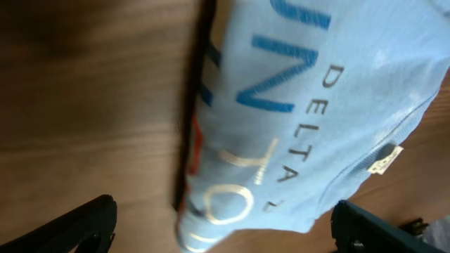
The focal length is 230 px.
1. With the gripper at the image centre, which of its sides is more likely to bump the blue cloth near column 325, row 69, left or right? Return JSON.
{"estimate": "right"}
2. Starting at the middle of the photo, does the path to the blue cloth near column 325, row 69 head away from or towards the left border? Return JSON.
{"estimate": "away from"}
